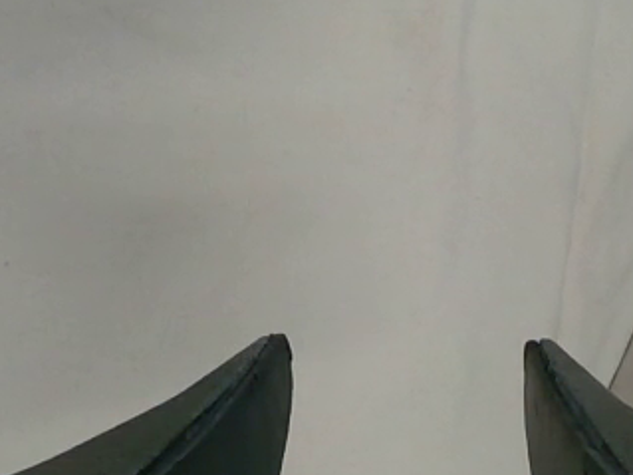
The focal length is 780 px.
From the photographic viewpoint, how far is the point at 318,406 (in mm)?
334

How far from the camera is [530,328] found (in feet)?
1.251

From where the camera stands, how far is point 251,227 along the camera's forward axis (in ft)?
0.982

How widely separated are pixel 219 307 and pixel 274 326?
0.085 feet

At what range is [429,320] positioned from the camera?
35.0cm

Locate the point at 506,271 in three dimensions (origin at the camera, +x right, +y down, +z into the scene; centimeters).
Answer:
(9.1, 1.6, 36.4)

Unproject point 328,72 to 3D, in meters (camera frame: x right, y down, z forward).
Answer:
(0.005, -0.062, 0.298)

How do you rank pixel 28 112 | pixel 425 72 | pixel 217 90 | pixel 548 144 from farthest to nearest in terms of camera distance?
pixel 548 144 → pixel 425 72 → pixel 217 90 → pixel 28 112

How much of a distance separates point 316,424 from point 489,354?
9.4 cm

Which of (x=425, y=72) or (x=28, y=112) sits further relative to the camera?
(x=425, y=72)

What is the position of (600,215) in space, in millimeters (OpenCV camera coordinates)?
(145, -11, 384)

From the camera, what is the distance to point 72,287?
0.905ft

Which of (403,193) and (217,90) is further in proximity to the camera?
(403,193)

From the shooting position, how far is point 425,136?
1.063 feet

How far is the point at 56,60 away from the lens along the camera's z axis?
10.10 inches

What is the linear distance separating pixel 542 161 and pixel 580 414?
10.82 inches

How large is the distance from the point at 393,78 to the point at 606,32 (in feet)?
0.389

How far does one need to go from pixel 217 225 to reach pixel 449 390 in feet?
0.475

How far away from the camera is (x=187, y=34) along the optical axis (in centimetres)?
27.1

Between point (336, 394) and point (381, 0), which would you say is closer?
point (381, 0)

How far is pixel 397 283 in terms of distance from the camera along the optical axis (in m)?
0.337

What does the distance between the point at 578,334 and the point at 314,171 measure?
184 millimetres

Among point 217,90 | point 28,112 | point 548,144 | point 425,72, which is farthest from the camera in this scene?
point 548,144
